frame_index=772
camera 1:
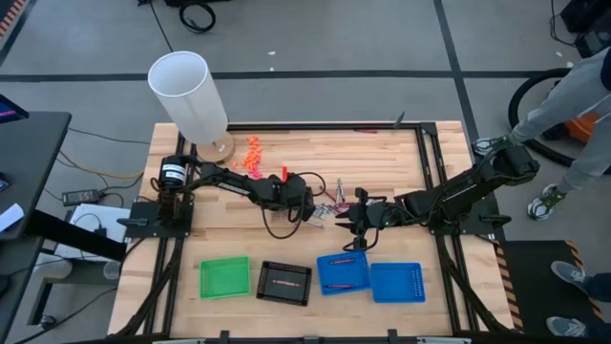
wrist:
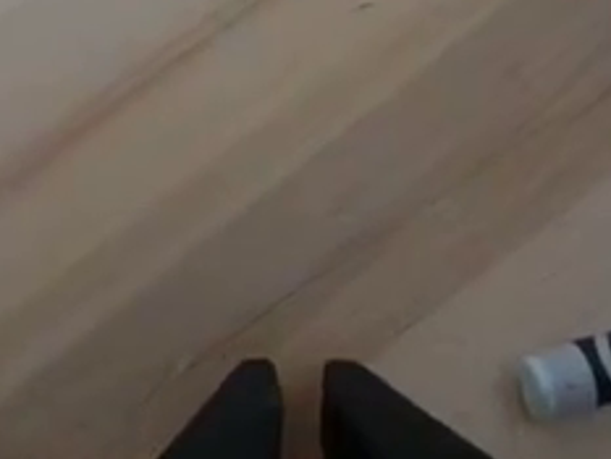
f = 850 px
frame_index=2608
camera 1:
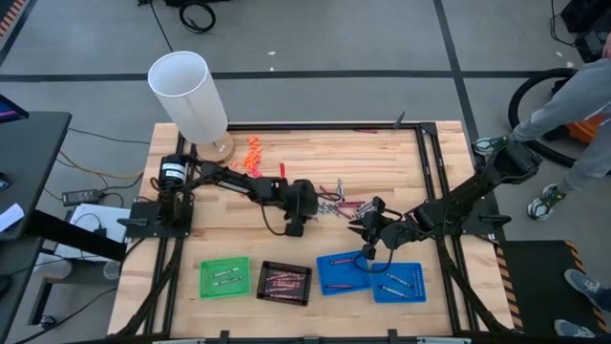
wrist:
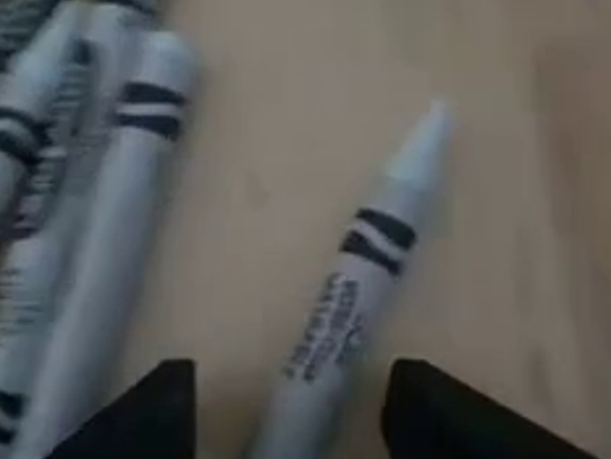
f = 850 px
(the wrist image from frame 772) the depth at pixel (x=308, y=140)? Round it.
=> roughly 5 in
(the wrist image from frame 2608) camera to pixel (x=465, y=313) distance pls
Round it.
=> roughly 5 in
